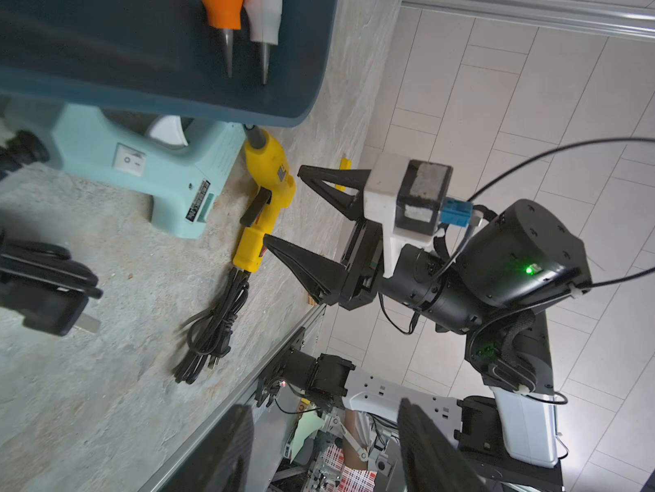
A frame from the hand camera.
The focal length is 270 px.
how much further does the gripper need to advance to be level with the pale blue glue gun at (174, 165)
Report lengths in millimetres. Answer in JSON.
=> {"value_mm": 97}
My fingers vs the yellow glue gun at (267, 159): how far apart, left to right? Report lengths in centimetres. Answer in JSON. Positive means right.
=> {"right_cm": -5.3}
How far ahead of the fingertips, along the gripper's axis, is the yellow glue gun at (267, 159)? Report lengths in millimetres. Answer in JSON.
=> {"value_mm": 186}
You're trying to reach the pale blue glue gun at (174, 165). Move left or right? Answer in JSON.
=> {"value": "left"}
